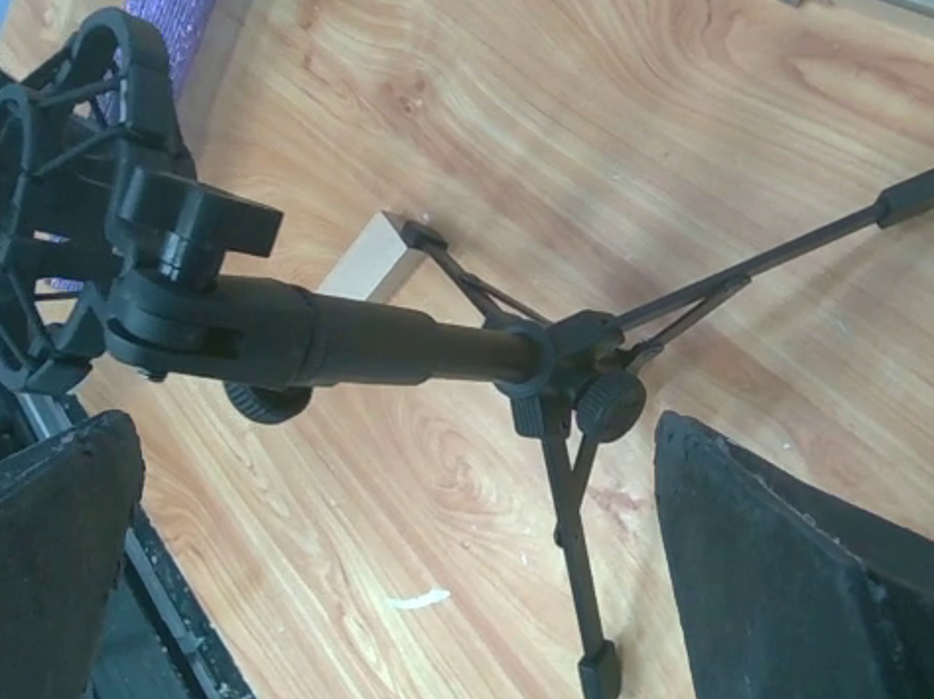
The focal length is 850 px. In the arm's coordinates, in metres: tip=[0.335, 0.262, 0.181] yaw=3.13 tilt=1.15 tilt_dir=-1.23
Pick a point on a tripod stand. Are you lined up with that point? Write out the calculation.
Tripod stand: pixel (182, 317)
Spot straight below the gripper: (711, 445)
Error right in the image ≈ -0.024 m
Error up in the image ≈ 0.020 m
Image right, in the arm's axes = (cos(yaw), sin(yaw)) = (cos(3.13), sin(3.13)) = (-1.000, 0.012)
Image up, in the arm's axes = (-sin(yaw), cos(yaw)) = (-0.012, -1.000)
Move = error right · image right + error up · image up = -0.024 · (-1.000, 0.012) + 0.020 · (-0.012, -1.000) = (0.024, -0.020) m
Goal = tip + move = (0.335, 0.262) + (0.024, -0.020) = (0.359, 0.242) m
Distance to move = √(0.024² + (-0.020)²) = 0.031 m
Lined up (within 0.02 m)? 0.031 ≥ 0.02, so no
